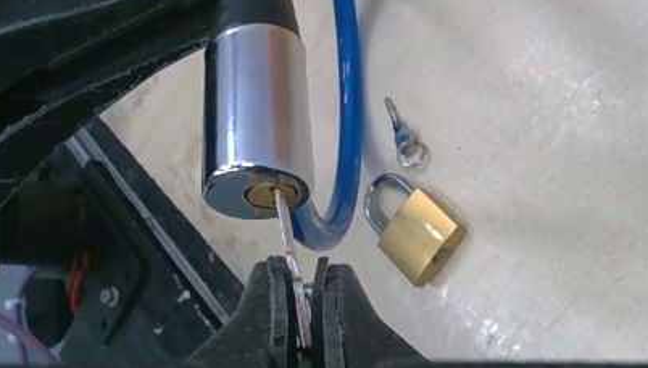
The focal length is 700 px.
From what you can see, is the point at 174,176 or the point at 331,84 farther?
the point at 174,176

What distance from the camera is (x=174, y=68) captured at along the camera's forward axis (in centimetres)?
50.6

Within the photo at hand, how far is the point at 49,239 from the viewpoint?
51.4 cm

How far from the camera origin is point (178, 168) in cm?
48.7

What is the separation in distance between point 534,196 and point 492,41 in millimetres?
78

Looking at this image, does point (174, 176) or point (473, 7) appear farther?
point (174, 176)

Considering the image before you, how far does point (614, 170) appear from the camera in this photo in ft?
0.953

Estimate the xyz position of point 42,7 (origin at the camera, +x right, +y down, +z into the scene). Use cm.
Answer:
(-7.3, -4.6, 17.8)

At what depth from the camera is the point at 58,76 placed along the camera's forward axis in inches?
7.37

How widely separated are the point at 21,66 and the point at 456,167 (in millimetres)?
220

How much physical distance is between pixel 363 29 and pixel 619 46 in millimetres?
144

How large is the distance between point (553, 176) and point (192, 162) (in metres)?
0.256

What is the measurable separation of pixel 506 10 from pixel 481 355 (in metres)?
0.161

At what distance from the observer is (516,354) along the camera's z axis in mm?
311

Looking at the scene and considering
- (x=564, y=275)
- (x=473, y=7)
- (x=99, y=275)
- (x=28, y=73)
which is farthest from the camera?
(x=99, y=275)

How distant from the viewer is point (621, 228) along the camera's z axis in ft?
0.941

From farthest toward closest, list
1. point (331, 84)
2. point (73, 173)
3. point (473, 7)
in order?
point (73, 173) → point (331, 84) → point (473, 7)

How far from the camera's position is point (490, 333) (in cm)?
32.0

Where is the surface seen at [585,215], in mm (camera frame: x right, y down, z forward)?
(110, 13, 297)

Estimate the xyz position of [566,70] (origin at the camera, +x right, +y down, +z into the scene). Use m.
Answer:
(0.108, -0.051, 0.309)

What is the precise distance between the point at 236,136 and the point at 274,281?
0.133ft

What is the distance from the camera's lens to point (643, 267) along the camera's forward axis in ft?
0.919

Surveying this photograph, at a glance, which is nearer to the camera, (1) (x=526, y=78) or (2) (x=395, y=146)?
(1) (x=526, y=78)
